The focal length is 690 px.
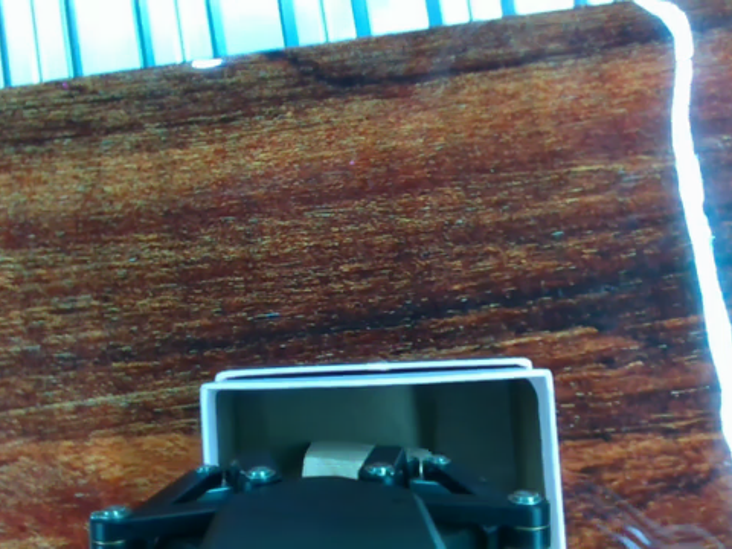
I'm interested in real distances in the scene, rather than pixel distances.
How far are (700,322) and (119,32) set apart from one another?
0.350 m

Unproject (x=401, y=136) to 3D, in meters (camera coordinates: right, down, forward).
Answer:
(0.019, -0.075, 0.378)

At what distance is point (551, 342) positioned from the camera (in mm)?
371

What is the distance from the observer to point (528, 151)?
38.0 centimetres

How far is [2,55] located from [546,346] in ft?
1.104

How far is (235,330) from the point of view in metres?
0.365

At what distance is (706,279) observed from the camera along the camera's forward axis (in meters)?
0.378

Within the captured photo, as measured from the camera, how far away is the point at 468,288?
372 millimetres

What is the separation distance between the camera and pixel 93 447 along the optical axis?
35.6 cm

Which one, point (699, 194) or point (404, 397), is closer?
point (404, 397)

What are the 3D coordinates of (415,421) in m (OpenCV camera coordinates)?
(0.026, 0.076, 0.357)

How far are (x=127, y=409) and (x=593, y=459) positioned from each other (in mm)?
247

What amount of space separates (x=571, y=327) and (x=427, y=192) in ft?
0.341

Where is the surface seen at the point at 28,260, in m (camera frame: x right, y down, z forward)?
(-0.182, -0.008, 0.363)

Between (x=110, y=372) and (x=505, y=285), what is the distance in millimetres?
216

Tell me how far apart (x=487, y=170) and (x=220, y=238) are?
149 millimetres

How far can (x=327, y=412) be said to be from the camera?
355 mm

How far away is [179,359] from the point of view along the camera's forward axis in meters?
0.362

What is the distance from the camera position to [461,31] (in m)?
0.384

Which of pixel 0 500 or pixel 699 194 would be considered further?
pixel 699 194
